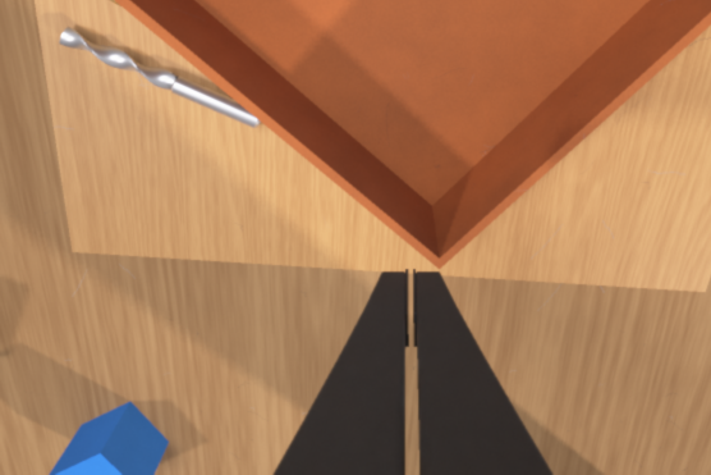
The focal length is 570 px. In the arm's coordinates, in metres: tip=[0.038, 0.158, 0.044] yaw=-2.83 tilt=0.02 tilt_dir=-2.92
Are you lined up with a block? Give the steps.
Block: at (114, 446)
Where the gripper would land: (404, 131)
Offset right in the picture ≈ -0.147 m
Offset up in the picture ≈ -0.154 m
Picture right, in the arm's axes = (cos(yaw), sin(yaw)) = (cos(-2.83), sin(-2.83)) = (-0.952, -0.307)
Picture up, in the arm's axes = (-sin(yaw), cos(yaw)) = (0.307, -0.952)
Move = offset right × picture right + offset up × picture up = -0.147 × (-0.952, -0.307) + (-0.154) × (0.307, -0.952) = (0.093, 0.192) m
New position = tip + move = (0.038, 0.158) + (0.093, 0.192) = (0.131, 0.350) m
Distance to move = √(0.093² + 0.192²) = 0.213 m
Lined up (within 0.02 m)? 0.213 ≥ 0.02, so no
